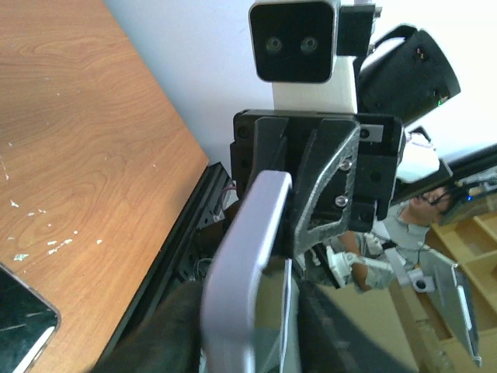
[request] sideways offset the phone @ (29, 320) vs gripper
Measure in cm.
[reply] left: 18.8
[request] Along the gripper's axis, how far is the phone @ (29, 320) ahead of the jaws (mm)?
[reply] 113
